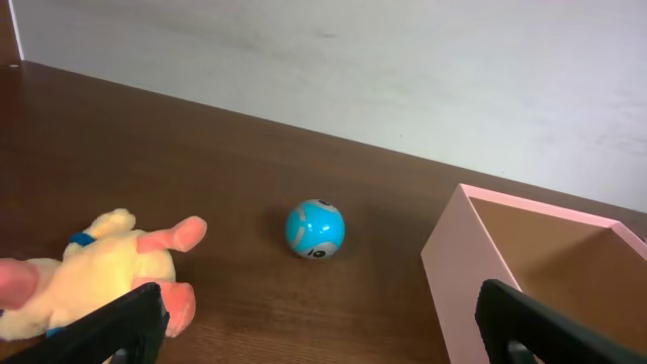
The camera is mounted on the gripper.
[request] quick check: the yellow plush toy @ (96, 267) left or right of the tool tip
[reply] left
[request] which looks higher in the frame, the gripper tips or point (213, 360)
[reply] The gripper tips.
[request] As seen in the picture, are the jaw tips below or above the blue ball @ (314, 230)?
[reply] Below.
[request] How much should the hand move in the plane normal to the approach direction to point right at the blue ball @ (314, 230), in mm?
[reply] 9 left, 104 down
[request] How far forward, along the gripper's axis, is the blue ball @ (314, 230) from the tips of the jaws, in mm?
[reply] 188
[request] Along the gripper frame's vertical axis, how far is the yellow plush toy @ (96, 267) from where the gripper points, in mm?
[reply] 76 down
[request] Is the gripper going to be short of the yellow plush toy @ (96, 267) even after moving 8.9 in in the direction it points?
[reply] No.
